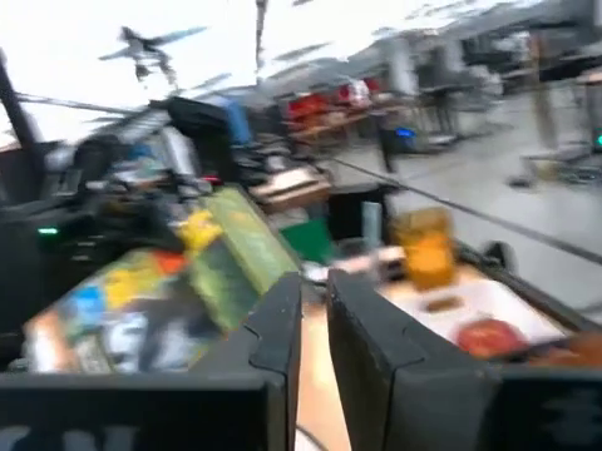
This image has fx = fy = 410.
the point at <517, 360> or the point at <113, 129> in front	the point at <517, 360>
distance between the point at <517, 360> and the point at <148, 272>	35.7 cm
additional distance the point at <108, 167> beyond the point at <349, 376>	43.1 cm
